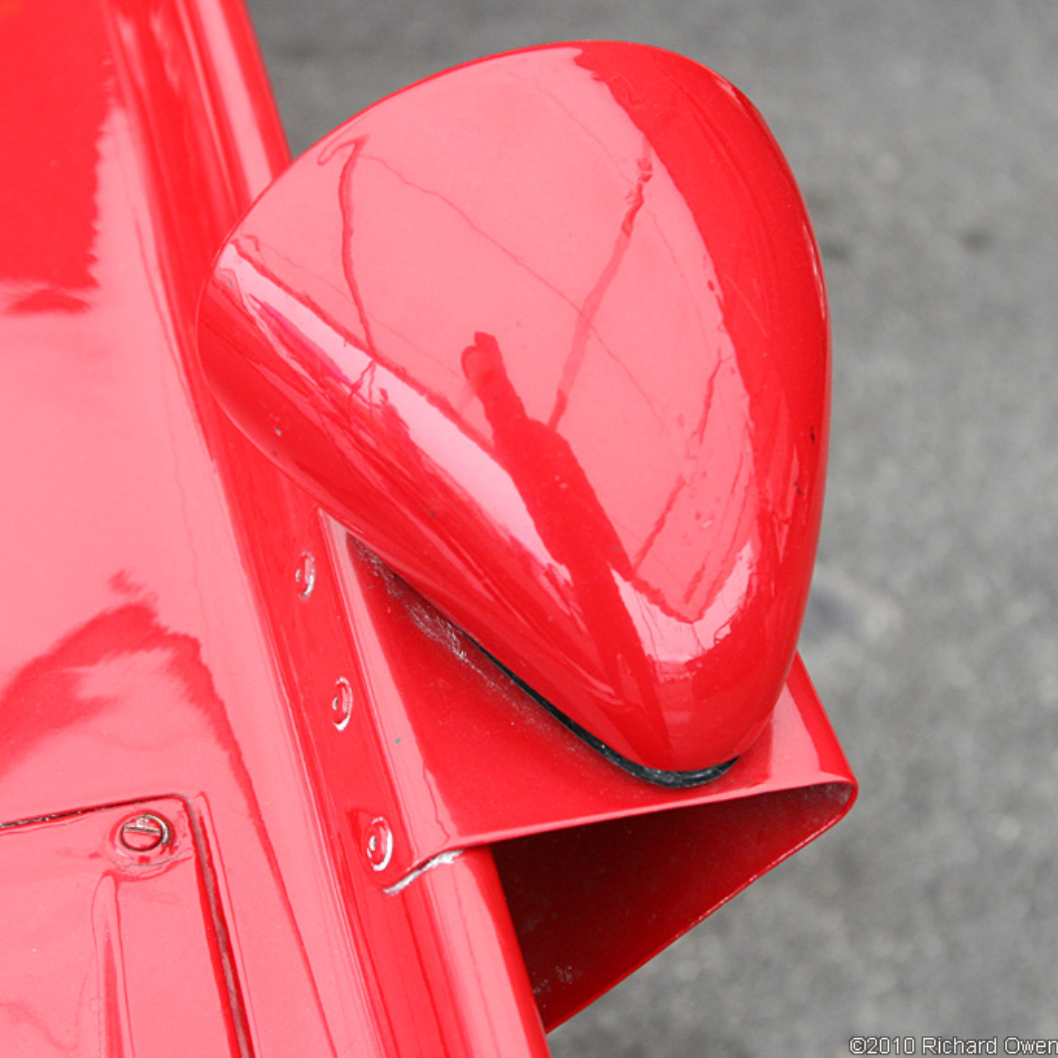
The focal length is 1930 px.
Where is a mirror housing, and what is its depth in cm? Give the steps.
Location: (553, 380)
Endpoints: (401, 93), (750, 741)
Apparent size = sqrt((750 - 401)**2 + (741 - 93)**2) = 736 px
Actual size ~ 17.5 cm
Distance = focal length * actual size / apparent size = 1930 * 17.5 / 736 = 45.9 cm
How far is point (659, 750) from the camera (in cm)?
45.9
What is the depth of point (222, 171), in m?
0.61
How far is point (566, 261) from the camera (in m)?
0.46
